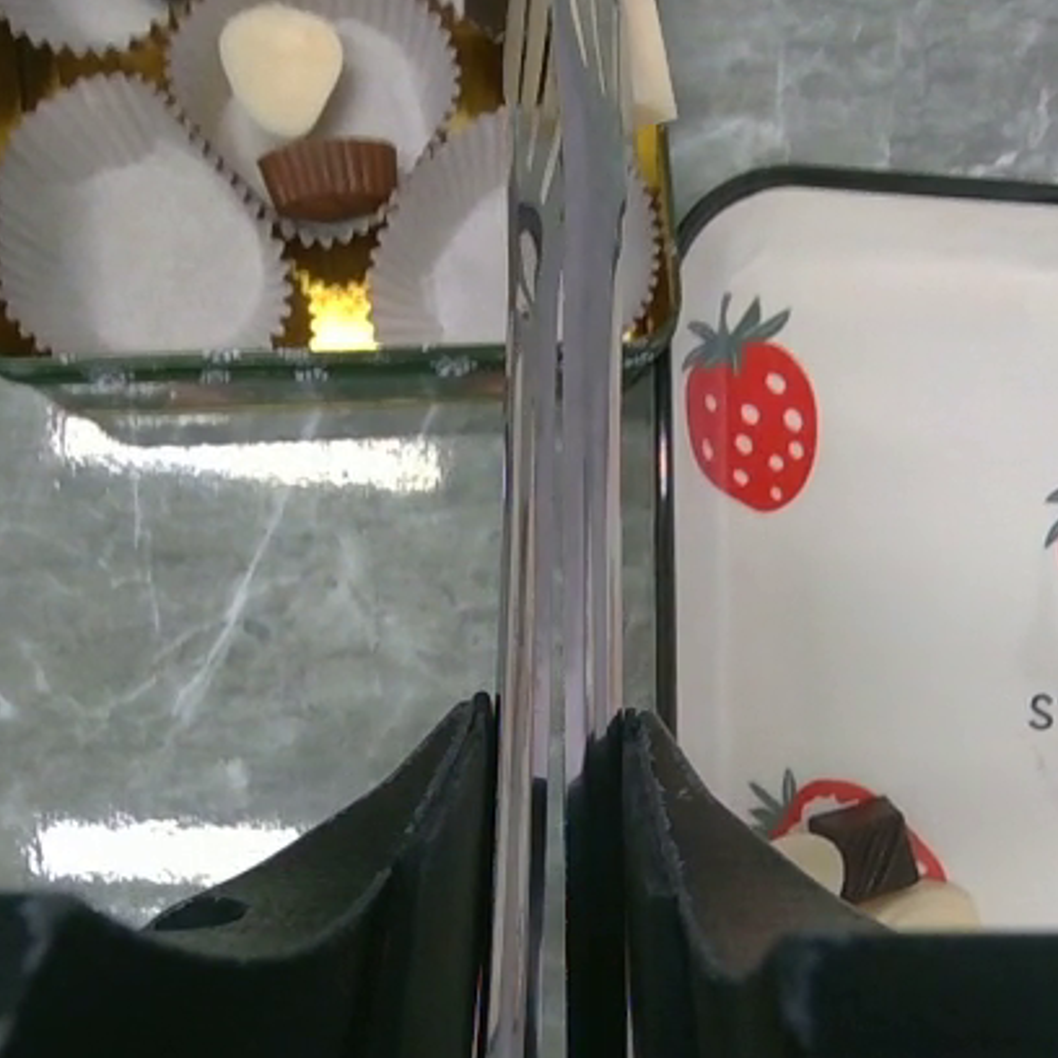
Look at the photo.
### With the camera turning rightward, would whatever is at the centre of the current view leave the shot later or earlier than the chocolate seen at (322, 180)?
later

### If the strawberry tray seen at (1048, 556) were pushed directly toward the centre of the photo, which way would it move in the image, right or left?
left

